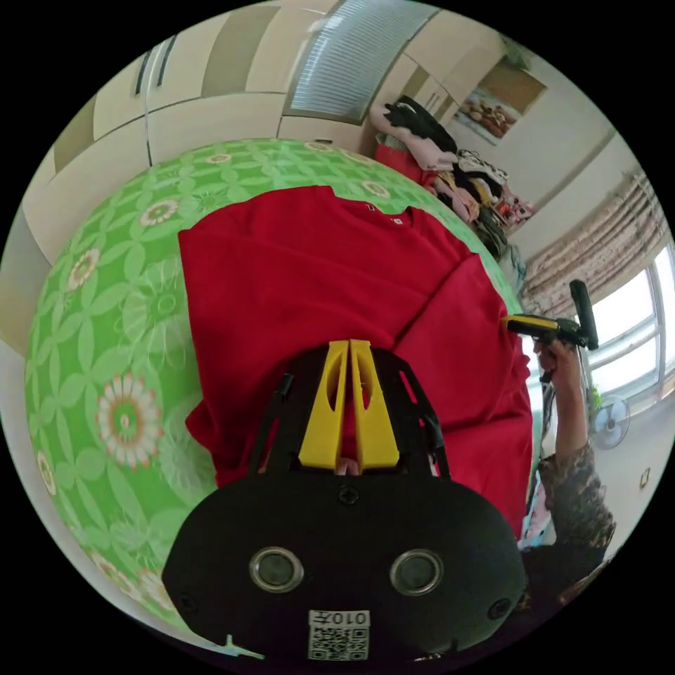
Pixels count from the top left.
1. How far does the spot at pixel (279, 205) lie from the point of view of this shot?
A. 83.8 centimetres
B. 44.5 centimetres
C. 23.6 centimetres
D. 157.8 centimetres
C. 23.6 centimetres
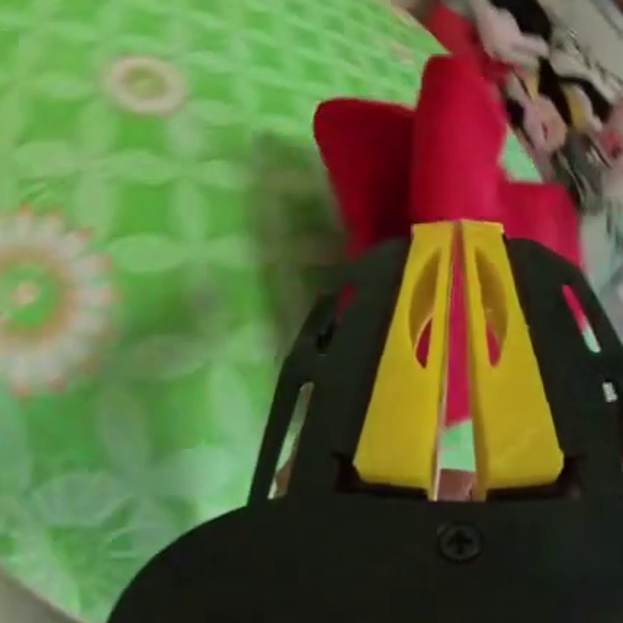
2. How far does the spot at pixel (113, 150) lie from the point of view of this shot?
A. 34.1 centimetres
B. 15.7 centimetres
A. 34.1 centimetres
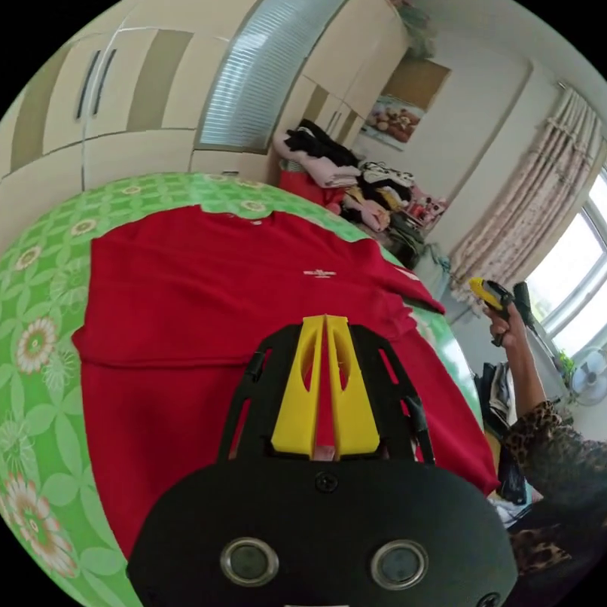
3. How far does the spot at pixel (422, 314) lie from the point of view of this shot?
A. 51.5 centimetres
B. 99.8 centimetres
A. 51.5 centimetres
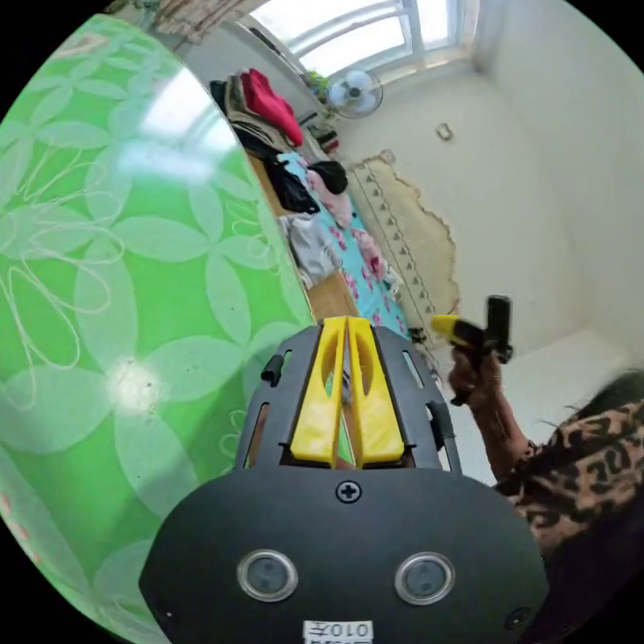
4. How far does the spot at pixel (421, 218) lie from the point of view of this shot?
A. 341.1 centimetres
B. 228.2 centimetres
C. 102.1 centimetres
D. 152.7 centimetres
B. 228.2 centimetres
